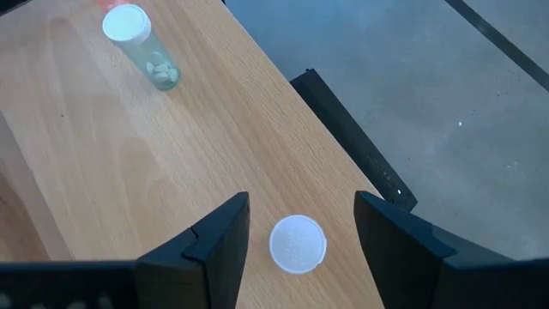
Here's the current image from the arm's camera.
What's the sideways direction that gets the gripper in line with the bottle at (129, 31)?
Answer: Left
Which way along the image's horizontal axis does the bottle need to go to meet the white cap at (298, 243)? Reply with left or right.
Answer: Right
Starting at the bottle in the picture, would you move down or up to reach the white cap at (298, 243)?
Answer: Down
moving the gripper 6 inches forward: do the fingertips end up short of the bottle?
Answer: No
